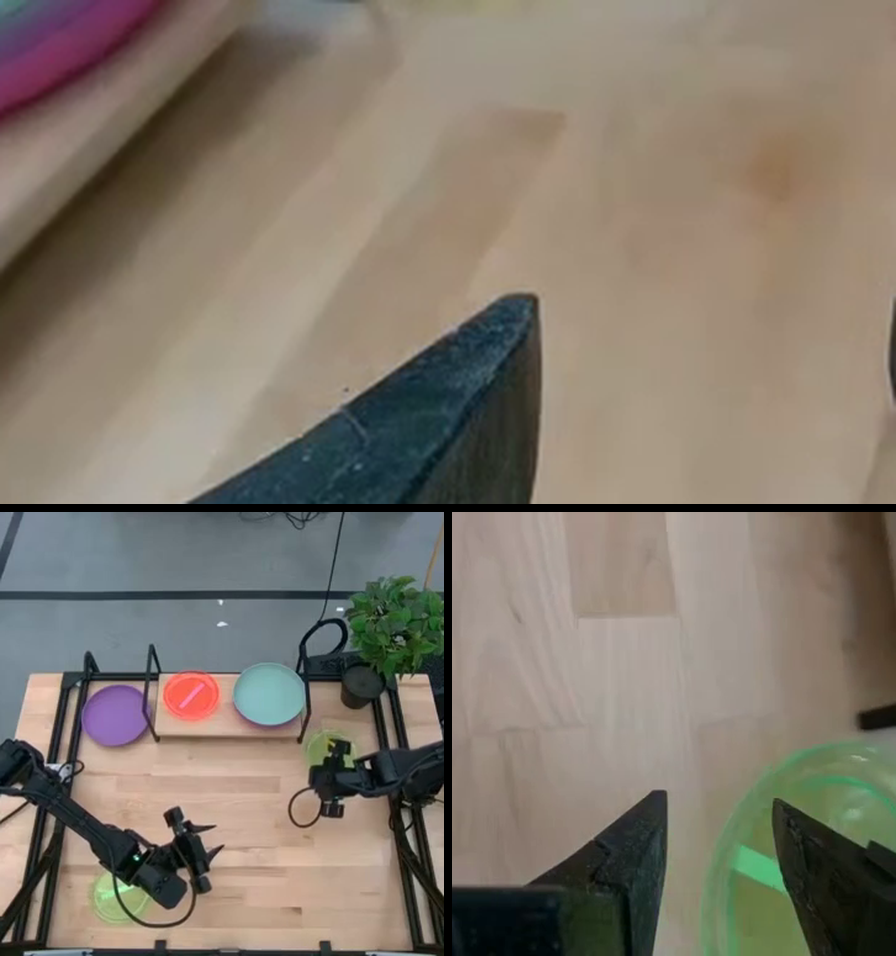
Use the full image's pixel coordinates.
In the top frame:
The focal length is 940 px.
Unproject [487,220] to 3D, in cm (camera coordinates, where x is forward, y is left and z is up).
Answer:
(33.0, -1.5, 1.1)

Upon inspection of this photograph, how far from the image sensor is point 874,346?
0.24 m

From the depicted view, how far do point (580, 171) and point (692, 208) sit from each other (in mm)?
47

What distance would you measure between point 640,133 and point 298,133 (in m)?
0.15

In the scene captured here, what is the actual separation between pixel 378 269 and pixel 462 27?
5.22 inches

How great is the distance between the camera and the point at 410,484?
0.220ft

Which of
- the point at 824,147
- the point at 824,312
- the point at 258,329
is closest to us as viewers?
the point at 824,312

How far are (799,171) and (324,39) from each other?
0.779 ft

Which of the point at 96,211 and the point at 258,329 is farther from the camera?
the point at 96,211

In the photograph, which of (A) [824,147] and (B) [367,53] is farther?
(B) [367,53]

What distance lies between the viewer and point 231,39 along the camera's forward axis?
1.534 feet

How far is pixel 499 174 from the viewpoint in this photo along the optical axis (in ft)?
1.12

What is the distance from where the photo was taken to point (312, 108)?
0.41m

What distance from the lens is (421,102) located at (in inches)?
15.18

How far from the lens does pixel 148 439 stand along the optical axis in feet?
1.06

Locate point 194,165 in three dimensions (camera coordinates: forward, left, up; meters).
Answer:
(0.411, 0.102, 0.037)

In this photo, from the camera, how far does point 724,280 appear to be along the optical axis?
0.28 meters

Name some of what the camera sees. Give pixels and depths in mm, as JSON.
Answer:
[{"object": "magenta plate", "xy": [24, 44], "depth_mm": 365}]
